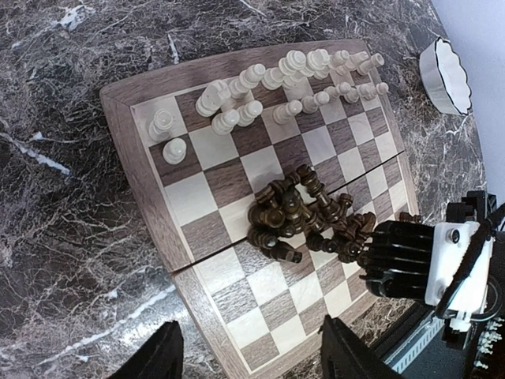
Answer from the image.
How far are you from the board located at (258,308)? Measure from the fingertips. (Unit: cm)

12.4 centimeters.

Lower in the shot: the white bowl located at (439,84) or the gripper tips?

The gripper tips.

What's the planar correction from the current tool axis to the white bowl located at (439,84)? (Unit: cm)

Right: 29.4 centimeters, then up: 10.5 centimeters.

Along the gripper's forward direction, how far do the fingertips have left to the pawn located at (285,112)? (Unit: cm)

15.3 centimeters.

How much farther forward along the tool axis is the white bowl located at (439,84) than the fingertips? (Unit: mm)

300 millimeters.

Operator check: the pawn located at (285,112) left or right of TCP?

Right.

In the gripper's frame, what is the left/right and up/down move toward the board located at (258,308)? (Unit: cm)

Right: 0.7 centimeters, then down: 8.6 centimeters.

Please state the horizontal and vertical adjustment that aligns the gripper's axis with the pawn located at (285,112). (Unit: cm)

Right: 2.8 centimeters, then up: 5.9 centimeters.

